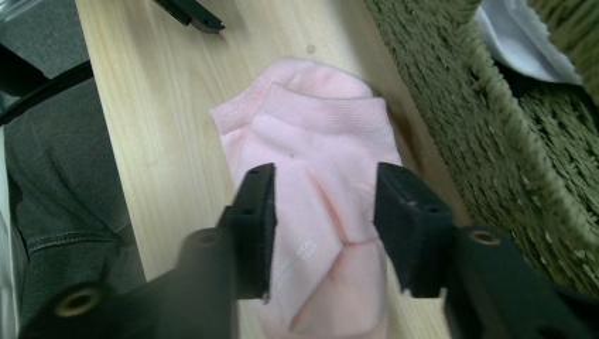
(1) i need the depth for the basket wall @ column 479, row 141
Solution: ~12.7 centimeters.
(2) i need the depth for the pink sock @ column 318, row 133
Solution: ~16.9 centimeters.
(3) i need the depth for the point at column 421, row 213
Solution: ~7.2 centimeters.
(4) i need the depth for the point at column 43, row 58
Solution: ~111.7 centimeters.
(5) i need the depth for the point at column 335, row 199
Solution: ~15.8 centimeters.
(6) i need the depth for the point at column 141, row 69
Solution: ~21.6 centimeters.
